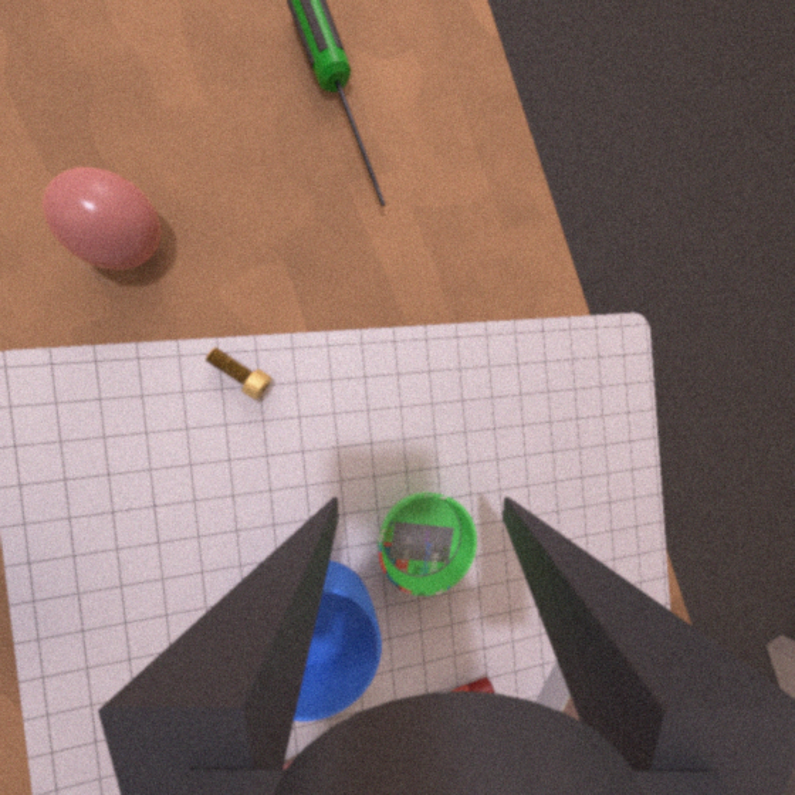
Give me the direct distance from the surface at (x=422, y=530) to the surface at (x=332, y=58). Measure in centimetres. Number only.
26.3

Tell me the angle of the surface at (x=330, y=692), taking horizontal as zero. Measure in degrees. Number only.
89

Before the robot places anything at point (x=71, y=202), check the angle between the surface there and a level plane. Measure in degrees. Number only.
8

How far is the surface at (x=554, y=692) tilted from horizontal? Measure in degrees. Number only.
90

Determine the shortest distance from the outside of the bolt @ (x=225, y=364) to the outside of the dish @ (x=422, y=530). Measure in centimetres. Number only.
9.6

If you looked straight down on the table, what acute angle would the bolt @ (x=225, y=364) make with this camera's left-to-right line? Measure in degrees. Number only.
35

